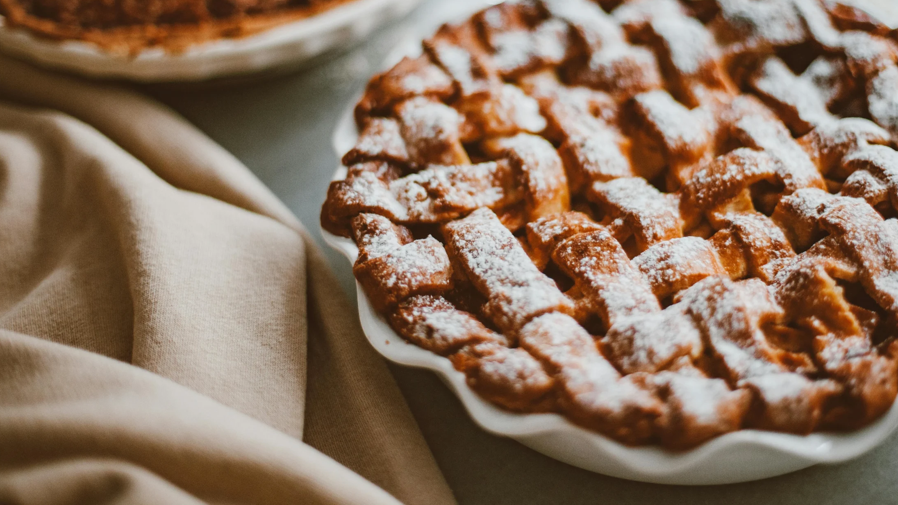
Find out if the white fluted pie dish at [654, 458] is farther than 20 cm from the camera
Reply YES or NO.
YES
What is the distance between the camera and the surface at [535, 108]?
roughly 49.0 cm
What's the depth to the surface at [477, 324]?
roughly 40.3 cm
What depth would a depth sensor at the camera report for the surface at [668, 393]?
roughly 36.5 cm
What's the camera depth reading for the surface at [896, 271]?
roughly 40.3 cm
